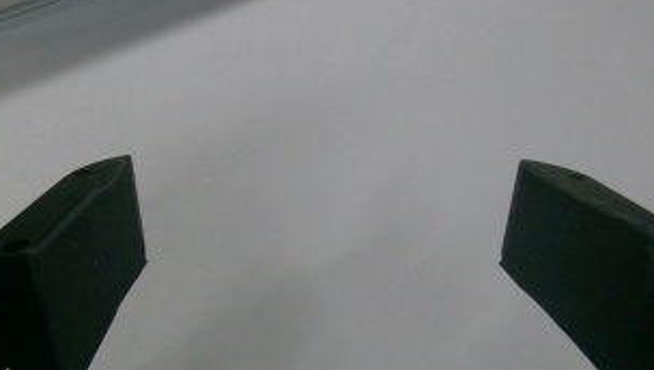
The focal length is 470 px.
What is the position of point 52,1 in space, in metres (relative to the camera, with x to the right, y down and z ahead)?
(-0.125, -0.084, 0.205)

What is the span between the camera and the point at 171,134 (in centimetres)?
17.3

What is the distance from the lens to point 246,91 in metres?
0.19

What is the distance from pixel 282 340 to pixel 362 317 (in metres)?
0.03

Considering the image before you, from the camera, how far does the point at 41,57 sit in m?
0.19

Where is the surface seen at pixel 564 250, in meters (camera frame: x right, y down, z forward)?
(0.043, 0.012, 0.087)

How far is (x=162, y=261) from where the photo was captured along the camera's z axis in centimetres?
14.6

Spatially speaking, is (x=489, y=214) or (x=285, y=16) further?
(x=285, y=16)

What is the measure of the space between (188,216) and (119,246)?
0.06 meters

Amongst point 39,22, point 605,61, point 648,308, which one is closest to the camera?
point 648,308

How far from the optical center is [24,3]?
198 mm

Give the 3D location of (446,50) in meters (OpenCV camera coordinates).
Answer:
(0.053, -0.061, 0.217)

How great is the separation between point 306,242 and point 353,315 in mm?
29

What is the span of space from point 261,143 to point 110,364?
0.09 meters

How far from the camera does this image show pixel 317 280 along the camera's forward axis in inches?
5.87

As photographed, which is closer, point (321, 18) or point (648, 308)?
point (648, 308)

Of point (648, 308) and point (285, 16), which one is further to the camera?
point (285, 16)

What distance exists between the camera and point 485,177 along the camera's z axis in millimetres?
180

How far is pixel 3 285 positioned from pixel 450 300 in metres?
0.12

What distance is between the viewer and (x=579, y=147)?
0.636 ft

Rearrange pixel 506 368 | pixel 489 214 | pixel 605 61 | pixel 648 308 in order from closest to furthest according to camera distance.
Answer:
pixel 648 308, pixel 506 368, pixel 489 214, pixel 605 61

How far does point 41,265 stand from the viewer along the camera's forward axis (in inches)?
2.66

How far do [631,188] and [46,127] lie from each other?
0.22 metres
